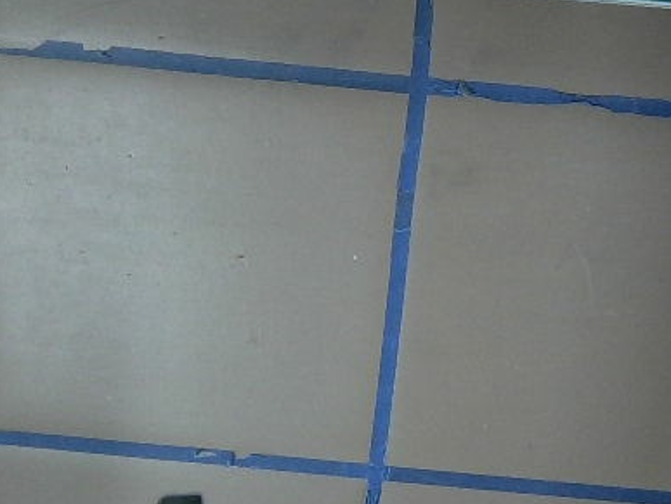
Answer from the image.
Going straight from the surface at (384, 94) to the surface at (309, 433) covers 8.4 inches.
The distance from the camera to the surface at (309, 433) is 20.0 inches.
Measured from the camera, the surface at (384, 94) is 18.0 inches away.
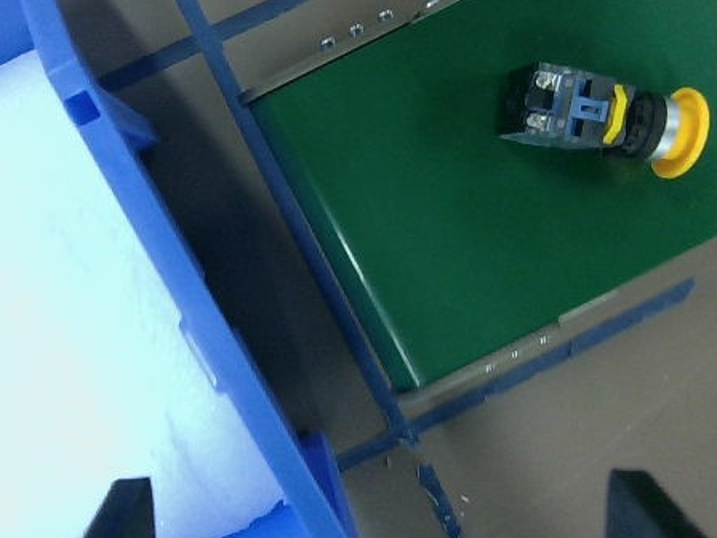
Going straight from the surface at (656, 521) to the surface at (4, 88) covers 12.9 inches.
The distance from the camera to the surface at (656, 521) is 5.1 inches.
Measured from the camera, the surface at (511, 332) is 13.4 inches away.
